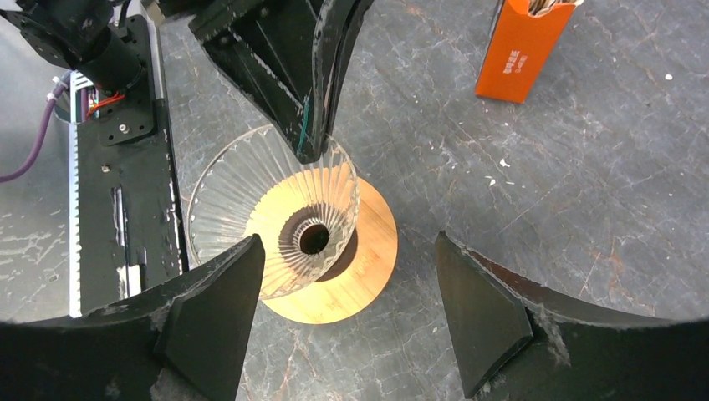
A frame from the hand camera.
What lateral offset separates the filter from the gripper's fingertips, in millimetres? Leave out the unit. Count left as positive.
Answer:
54
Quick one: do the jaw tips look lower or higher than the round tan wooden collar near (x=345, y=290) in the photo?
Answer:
higher
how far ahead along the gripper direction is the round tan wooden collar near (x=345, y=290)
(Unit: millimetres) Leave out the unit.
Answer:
34
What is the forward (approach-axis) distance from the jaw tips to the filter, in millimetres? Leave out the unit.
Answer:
75
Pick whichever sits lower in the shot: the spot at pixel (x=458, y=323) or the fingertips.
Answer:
the spot at pixel (x=458, y=323)
